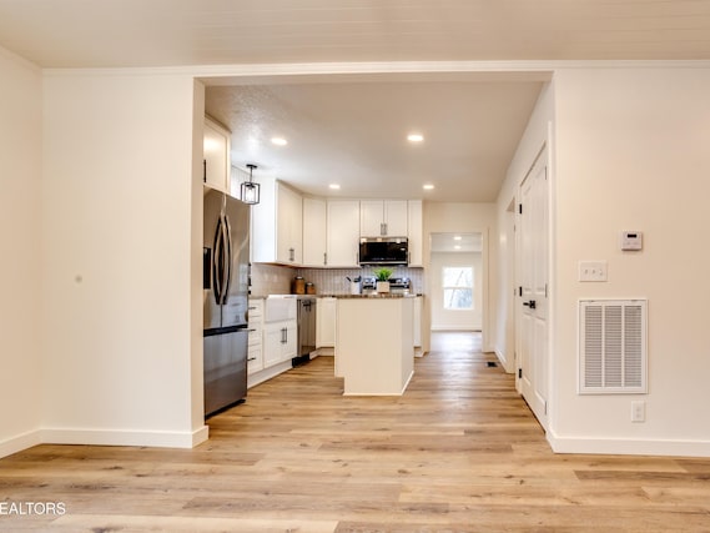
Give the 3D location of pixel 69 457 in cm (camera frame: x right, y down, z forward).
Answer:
(-168, 112, 288)

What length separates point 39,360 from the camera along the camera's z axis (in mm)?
3147

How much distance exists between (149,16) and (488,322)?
6.72m

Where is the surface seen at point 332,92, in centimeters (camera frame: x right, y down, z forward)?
(-17, -128, 363)

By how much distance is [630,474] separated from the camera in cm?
262

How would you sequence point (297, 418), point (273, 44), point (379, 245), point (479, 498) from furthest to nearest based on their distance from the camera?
point (379, 245) → point (297, 418) → point (273, 44) → point (479, 498)

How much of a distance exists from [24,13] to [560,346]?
11.5ft

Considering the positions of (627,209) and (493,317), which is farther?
(493,317)

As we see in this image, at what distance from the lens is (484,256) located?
790cm

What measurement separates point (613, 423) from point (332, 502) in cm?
181

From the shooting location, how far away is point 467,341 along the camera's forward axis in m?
9.98

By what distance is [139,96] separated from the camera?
3.21 metres

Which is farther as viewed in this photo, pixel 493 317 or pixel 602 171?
pixel 493 317

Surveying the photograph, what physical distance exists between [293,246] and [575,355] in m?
4.79

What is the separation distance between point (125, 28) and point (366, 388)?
351 centimetres

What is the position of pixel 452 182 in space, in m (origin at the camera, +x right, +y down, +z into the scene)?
(1.30, -1.12, 6.59)

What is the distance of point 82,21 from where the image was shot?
8.57 ft

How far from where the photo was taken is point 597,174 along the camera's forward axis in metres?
3.03

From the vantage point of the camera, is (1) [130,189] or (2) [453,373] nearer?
(1) [130,189]

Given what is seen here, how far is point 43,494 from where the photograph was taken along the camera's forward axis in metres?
2.33

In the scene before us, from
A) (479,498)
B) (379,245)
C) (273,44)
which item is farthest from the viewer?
(379,245)

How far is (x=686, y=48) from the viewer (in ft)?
9.30

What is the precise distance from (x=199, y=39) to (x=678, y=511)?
3.38 m
